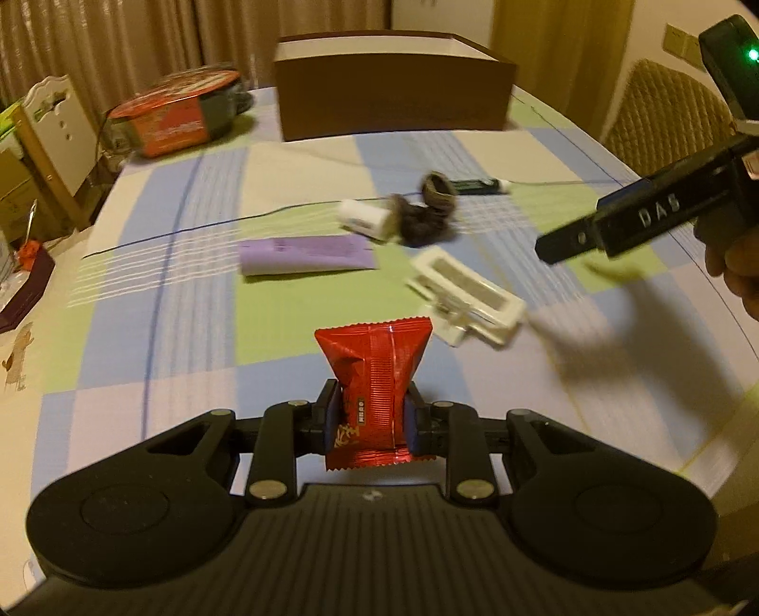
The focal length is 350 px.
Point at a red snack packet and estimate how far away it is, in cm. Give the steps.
Position in the image: (373, 379)
Endpoints: (372, 323), (385, 464)
Size in pixels = √((385 − 372)² + (464 − 323)²) = 142 px
Physical size ≈ 5.9 cm
Depth = focal length × physical size / size in pixels = 350 × 5.9 / 142 = 14.5 cm
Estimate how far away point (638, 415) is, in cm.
19.8
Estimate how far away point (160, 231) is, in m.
0.32
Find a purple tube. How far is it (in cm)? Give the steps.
Position in the image: (306, 256)
Endpoints: (239, 259), (371, 250)
Size in pixels = √((371 − 239)² + (259 − 250)²) = 132 px
Physical size ≈ 10.9 cm
Depth = focal length × physical size / size in pixels = 350 × 10.9 / 132 = 28.9 cm
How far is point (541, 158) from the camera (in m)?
0.43
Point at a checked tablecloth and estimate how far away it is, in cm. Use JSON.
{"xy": [190, 303], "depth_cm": 26.3}
